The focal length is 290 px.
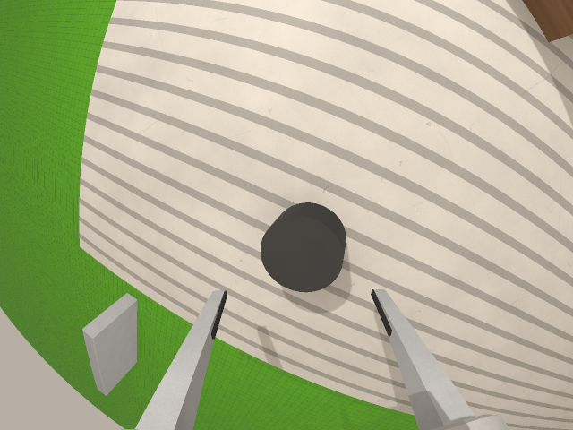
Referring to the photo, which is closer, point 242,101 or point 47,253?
point 242,101

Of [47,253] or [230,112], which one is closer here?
[230,112]

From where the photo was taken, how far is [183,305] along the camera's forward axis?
258 millimetres

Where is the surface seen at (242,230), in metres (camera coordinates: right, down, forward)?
(-0.033, 0.012, 0.213)

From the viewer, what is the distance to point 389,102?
159 mm

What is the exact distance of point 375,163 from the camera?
17.4 cm

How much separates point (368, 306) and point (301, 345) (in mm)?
73

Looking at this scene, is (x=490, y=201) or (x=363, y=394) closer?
(x=490, y=201)

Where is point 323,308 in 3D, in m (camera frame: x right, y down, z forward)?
(0.029, 0.074, 0.217)

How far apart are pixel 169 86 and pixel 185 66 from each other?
20mm

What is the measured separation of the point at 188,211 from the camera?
0.725 feet

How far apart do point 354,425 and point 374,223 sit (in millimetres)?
1763

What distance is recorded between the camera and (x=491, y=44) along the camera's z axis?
127 mm

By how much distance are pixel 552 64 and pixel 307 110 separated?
183 millimetres

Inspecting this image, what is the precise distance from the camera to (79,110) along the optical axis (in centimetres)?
115.6

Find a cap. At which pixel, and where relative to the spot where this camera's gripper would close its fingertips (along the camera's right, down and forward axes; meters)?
(304, 247), offset (0.003, -0.030, -0.001)

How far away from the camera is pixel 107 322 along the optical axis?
3.990 feet

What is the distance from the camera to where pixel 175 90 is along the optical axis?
0.191m
